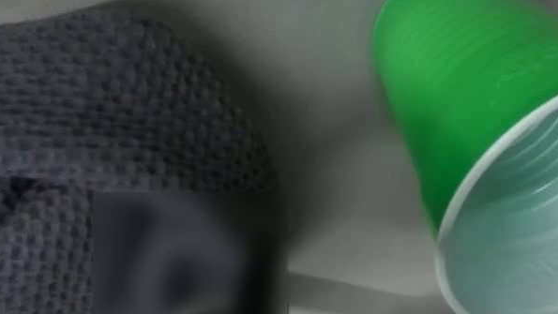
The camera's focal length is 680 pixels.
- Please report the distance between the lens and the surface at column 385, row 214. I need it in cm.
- 32.6 centimetres
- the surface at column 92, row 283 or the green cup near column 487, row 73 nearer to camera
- the green cup near column 487, row 73
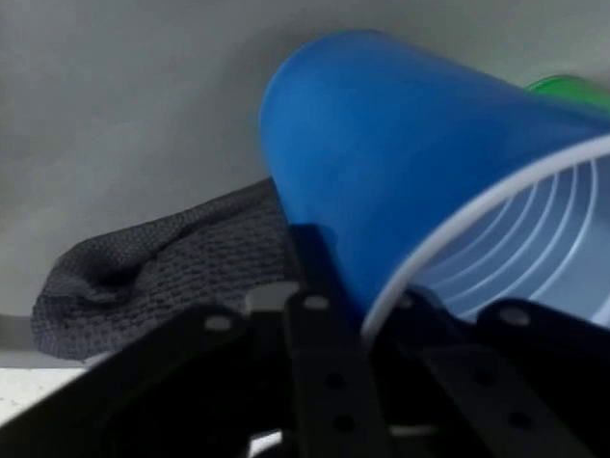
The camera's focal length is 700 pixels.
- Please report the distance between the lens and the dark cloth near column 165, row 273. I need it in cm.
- 29.5 centimetres
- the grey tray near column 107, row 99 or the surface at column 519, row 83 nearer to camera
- the grey tray near column 107, row 99
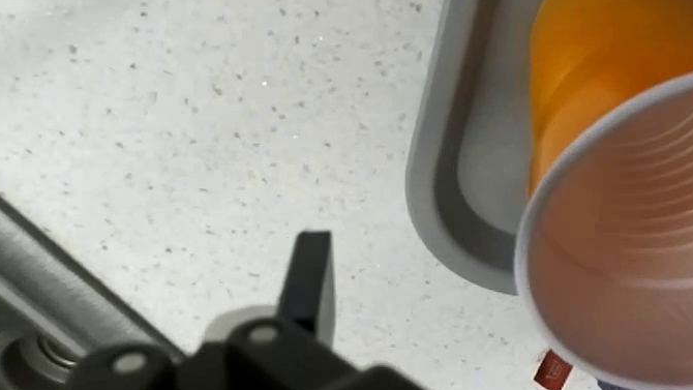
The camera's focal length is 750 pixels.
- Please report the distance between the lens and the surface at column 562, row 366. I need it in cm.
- 33.9 centimetres
